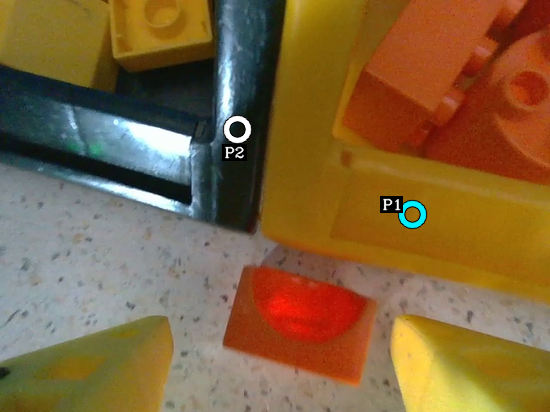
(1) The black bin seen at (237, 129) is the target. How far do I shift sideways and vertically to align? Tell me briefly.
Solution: 0.8 cm left and 5.9 cm up.
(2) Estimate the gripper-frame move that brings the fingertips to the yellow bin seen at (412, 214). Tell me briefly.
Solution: Looks like 2.5 cm right, 4.3 cm up and 1.1 cm back.
